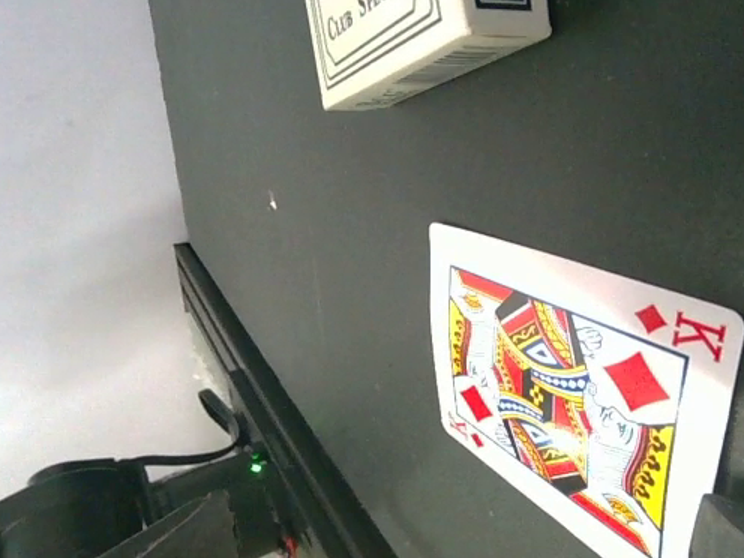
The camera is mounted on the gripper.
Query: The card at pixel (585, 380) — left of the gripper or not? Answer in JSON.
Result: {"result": false}
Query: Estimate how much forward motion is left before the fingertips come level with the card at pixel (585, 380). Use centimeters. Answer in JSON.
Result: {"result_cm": 2.7}
